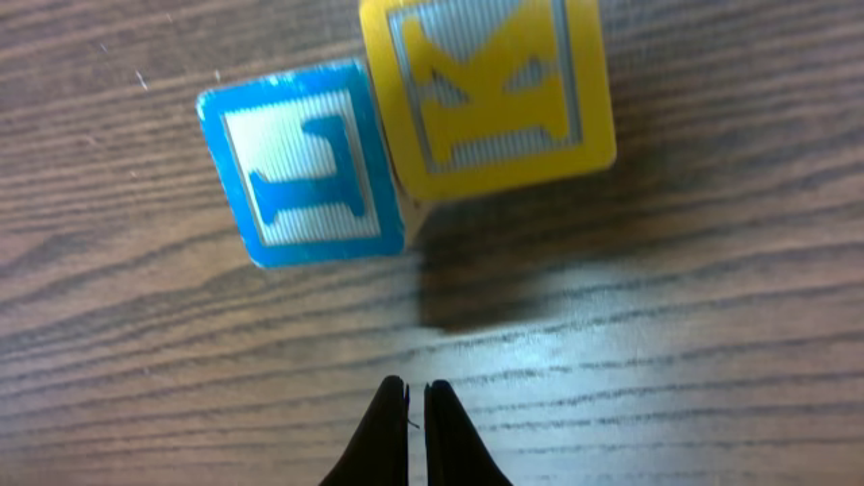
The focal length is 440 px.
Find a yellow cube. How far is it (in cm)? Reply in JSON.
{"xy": [488, 66], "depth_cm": 5.6}
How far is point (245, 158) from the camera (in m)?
0.070
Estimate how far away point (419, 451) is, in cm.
12.7
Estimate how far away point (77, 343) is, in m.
0.140
